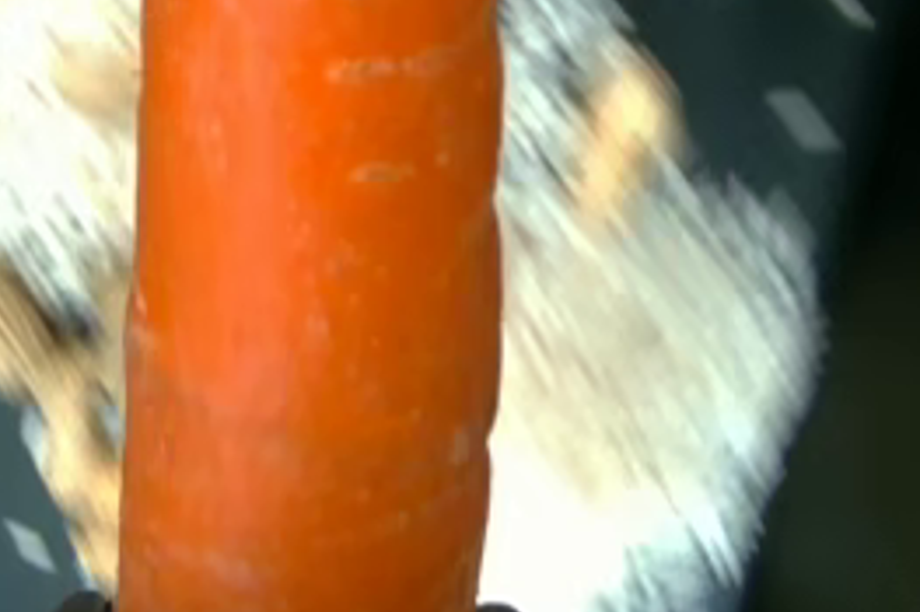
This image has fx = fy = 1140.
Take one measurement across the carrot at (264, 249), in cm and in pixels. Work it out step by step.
True size ≈ 2.4 cm
Edge pixels: (136, 245), (496, 258)
Size in the image = sqrt((496 - 136)^2 + (258 - 245)^2) = 360 px
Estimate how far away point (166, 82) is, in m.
0.075
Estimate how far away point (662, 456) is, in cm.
17.7
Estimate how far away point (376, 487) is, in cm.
7.3
